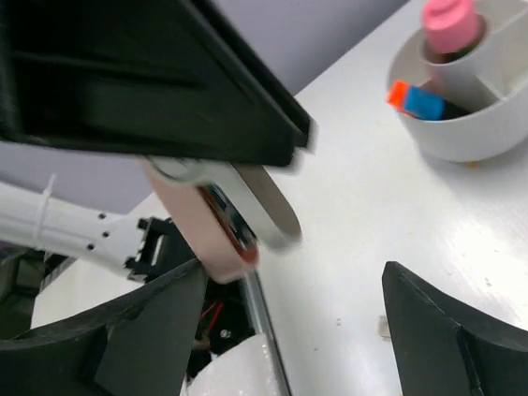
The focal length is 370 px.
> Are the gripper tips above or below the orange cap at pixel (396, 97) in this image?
Below.
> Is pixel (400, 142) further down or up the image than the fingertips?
Up.
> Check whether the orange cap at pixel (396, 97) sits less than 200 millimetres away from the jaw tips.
No.
